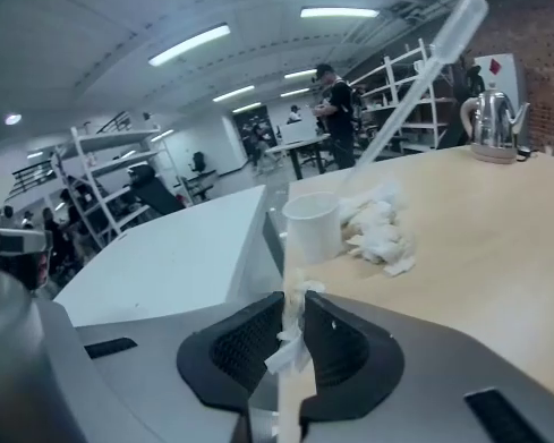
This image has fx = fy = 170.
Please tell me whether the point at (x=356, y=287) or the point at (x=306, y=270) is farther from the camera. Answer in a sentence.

The point at (x=306, y=270) is more distant.

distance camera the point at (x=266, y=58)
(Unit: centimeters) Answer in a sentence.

The depth is 319.3 centimeters.

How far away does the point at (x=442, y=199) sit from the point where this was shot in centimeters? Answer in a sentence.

It's roughly 22.3 centimeters from the lens.

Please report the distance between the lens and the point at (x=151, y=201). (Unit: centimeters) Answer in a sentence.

It's about 123.2 centimeters away.

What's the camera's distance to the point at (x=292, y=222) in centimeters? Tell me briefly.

Looks like 19.9 centimeters.

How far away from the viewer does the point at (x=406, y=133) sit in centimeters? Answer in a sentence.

That's 274.4 centimeters.

